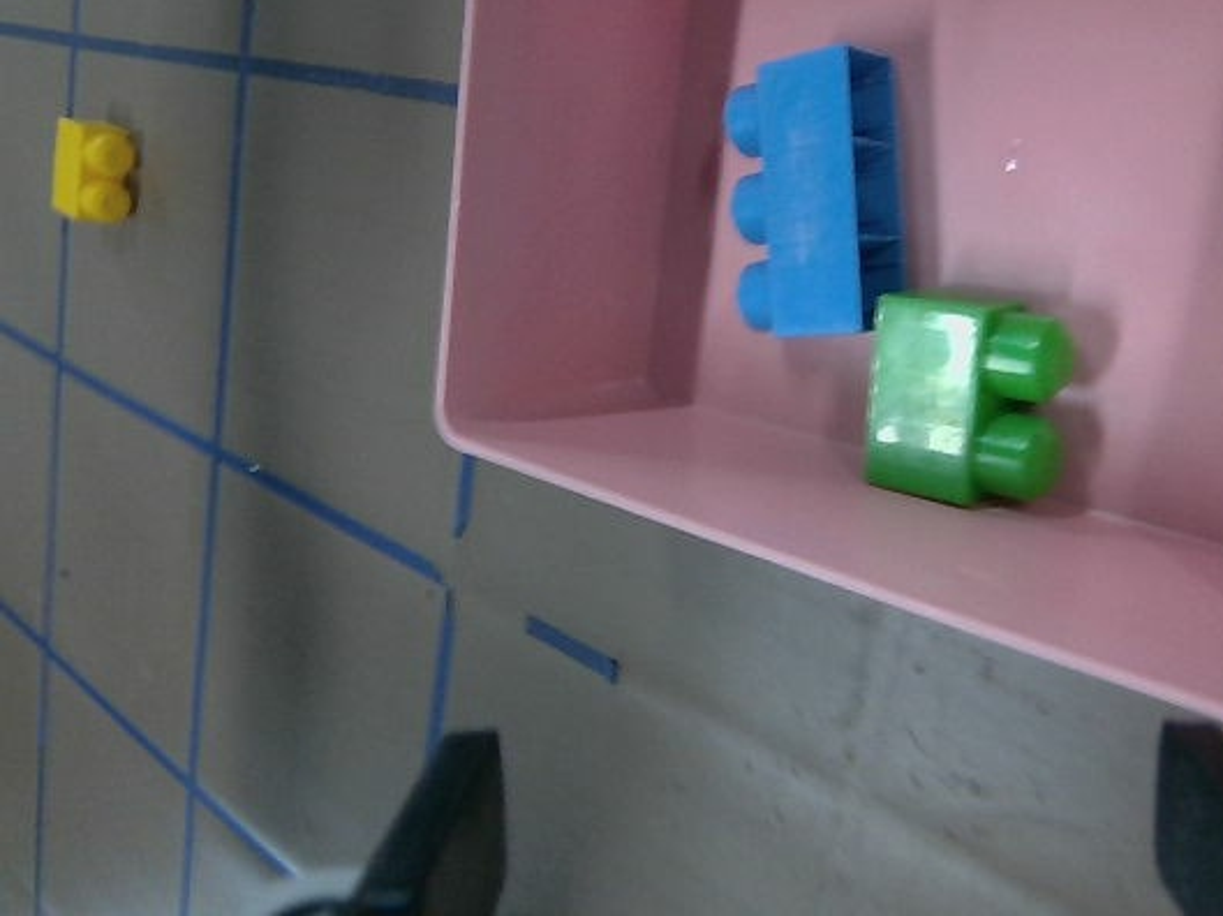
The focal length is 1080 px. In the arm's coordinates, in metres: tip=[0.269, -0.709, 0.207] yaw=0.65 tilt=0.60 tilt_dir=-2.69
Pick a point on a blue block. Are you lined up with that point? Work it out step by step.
Blue block: at (819, 119)
Where the gripper would land if it went straight down: (1128, 562)
Offset right in the image ≈ -0.097 m
Offset up in the image ≈ 0.137 m
Image right, in the arm's axes = (cos(yaw), sin(yaw)) = (cos(0.65), sin(0.65)) = (0.796, 0.605)
Image up, in the arm's axes = (-sin(yaw), cos(yaw)) = (-0.605, 0.796)
Move = offset right × image right + offset up × image up = -0.097 × (0.796, 0.605) + 0.137 × (-0.605, 0.796) = (-0.160, 0.050) m
Target = tip + move = (0.269, -0.709) + (-0.160, 0.050) = (0.109, -0.659) m
Length of the move = √((-0.160)² + 0.050²) = 0.168 m
Lined up (within 0.02 m)? 0.168 ≥ 0.02, so no
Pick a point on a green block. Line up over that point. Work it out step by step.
Green block: at (962, 366)
Where the gripper would land if it went straight down: (1128, 562)
Offset right in the image ≈ -0.050 m
Offset up in the image ≈ 0.055 m
Image right, in the arm's axes = (cos(yaw), sin(yaw)) = (cos(0.65), sin(0.65)) = (0.796, 0.605)
Image up, in the arm's axes = (-sin(yaw), cos(yaw)) = (-0.605, 0.796)
Move = offset right × image right + offset up × image up = -0.050 × (0.796, 0.605) + 0.055 × (-0.605, 0.796) = (-0.073, 0.014) m
Target = tip + move = (0.269, -0.709) + (-0.073, 0.014) = (0.196, -0.695) m
Length of the move = √((-0.073)² + 0.014²) = 0.074 m
Already lined up (within 0.02 m)? 0.074 ≥ 0.02, so no
